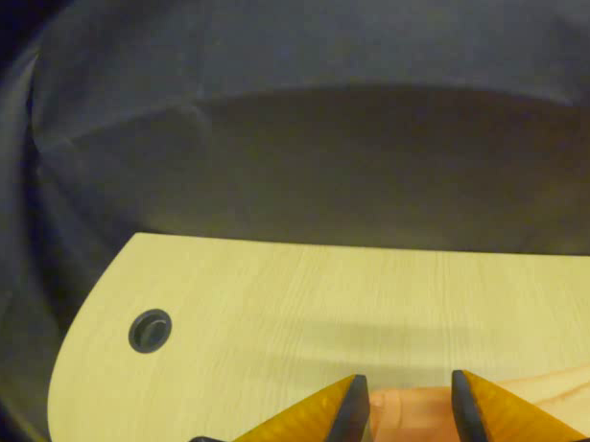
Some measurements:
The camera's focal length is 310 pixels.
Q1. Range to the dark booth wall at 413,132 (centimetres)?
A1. ~22.2 cm

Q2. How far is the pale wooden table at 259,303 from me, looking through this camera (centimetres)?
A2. ~28.0 cm

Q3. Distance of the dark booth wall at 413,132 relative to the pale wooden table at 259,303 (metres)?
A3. ~0.216 m

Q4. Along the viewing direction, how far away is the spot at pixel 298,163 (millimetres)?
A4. ~275 mm

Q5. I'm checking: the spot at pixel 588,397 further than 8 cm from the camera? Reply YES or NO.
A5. YES

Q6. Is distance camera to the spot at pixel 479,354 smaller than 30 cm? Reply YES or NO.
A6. YES

